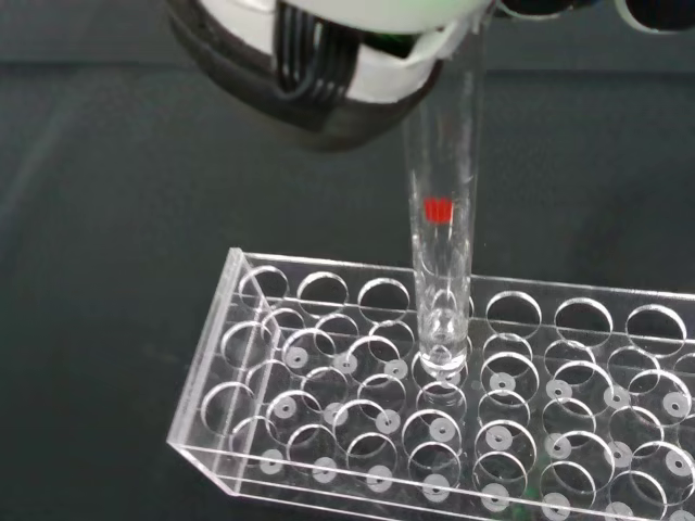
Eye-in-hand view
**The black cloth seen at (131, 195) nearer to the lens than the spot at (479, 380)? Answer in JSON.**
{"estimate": false}

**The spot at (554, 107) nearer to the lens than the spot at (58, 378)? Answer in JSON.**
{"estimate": false}

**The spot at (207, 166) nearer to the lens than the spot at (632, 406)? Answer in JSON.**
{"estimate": false}

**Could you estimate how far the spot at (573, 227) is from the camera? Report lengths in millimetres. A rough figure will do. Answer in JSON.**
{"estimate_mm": 341}

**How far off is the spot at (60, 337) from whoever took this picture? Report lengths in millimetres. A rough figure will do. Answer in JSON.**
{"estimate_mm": 344}

